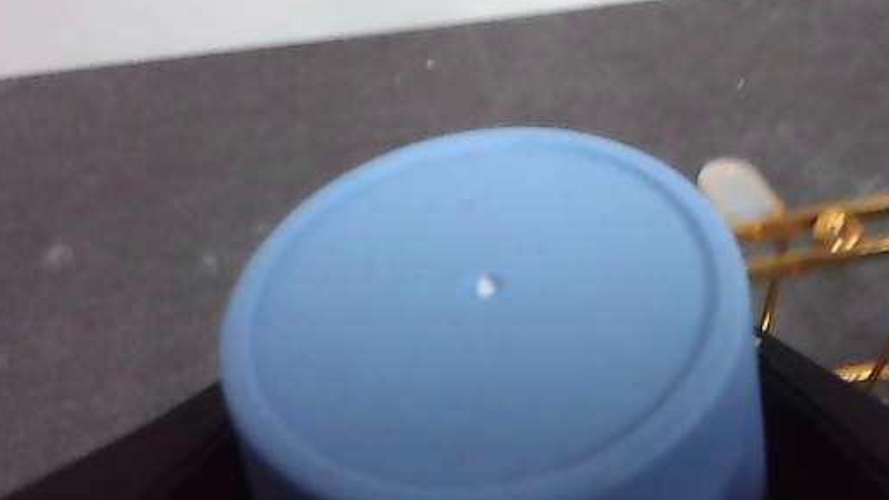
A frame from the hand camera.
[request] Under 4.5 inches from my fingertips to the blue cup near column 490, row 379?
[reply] yes
